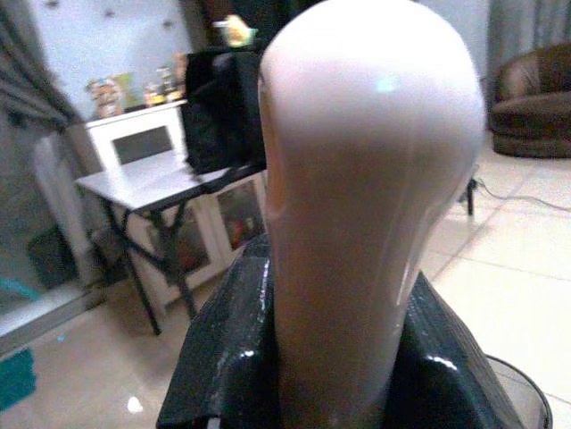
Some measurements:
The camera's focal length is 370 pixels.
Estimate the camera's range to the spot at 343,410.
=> Approximately 0.061 meters.
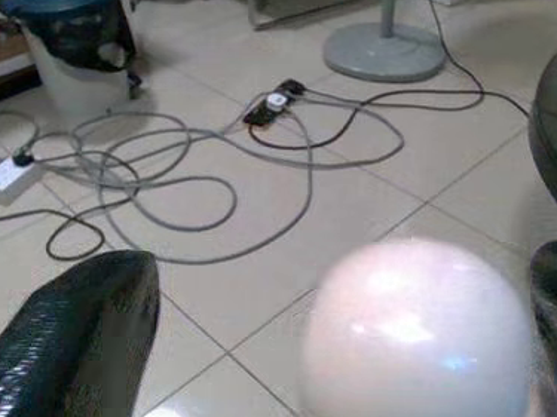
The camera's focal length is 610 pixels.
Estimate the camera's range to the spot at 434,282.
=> Approximately 0.082 meters.
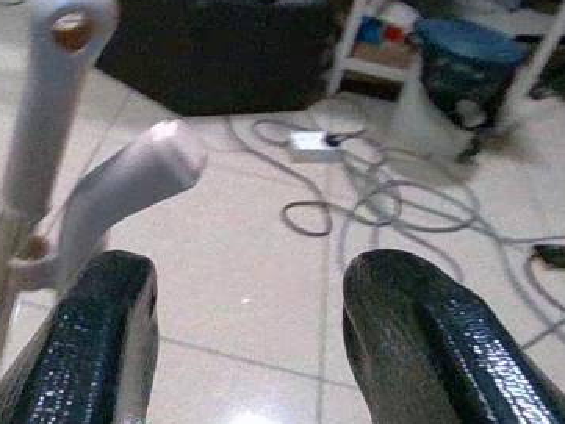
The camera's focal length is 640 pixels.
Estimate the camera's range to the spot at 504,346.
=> Approximately 0.071 meters.
